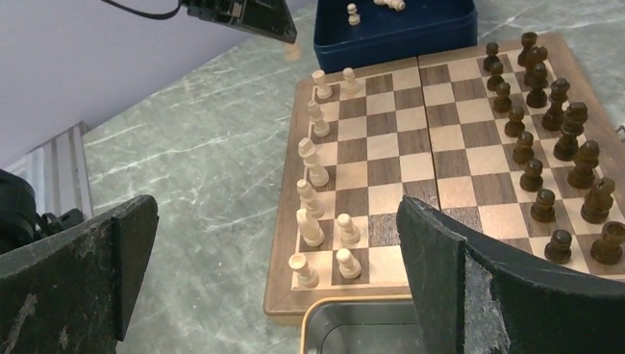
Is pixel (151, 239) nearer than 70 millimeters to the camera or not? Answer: no
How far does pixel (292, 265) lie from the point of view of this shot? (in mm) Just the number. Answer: 319
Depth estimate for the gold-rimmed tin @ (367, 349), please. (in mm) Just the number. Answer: 317
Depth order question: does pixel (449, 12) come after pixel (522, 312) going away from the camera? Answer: yes
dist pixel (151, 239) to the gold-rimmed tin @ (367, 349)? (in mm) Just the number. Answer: 225
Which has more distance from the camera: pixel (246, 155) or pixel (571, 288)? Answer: pixel (246, 155)
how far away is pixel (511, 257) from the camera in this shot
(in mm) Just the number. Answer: 91
